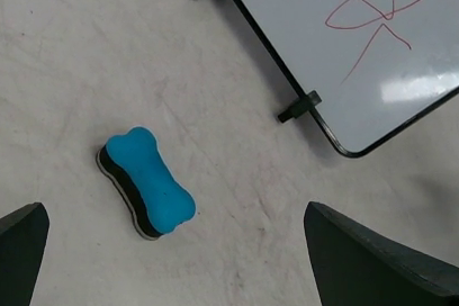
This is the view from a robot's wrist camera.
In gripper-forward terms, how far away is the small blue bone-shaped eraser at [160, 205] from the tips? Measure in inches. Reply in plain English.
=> The fingertips would draw even with the small blue bone-shaped eraser at [160, 205] after a forward move of 3 inches.
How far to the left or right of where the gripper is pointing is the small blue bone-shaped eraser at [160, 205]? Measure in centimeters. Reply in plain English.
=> For the fingers to line up with the small blue bone-shaped eraser at [160, 205], the hand should shift 1 centimeter left.
